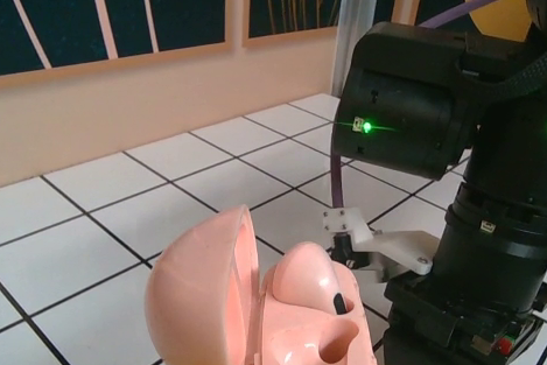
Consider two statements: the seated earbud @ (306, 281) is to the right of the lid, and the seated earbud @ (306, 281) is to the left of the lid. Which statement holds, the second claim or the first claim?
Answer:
the first claim
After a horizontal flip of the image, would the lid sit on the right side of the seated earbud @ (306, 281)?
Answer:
yes
